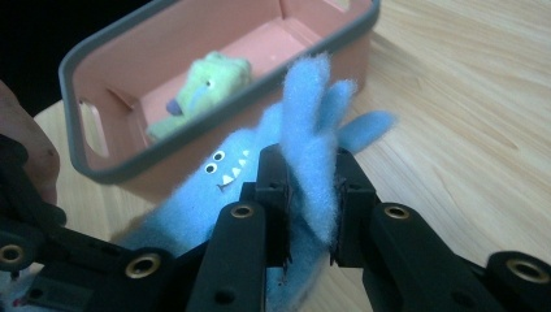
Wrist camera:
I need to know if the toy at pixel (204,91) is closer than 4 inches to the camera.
no
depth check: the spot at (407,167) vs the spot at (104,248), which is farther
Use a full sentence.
Seen from the camera, of the spot at (407,167) and the spot at (104,248) the further one is the spot at (407,167).
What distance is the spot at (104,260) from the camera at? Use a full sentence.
In camera coordinates, the spot at (104,260) has a depth of 2.9 inches.
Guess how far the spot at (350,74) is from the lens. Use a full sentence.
From the viewpoint of this photo, the spot at (350,74) is 10.0 inches away.
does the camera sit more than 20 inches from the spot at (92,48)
no
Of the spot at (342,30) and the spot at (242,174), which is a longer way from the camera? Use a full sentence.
Measured from the camera, the farther of the spot at (342,30) and the spot at (242,174) is the spot at (342,30).
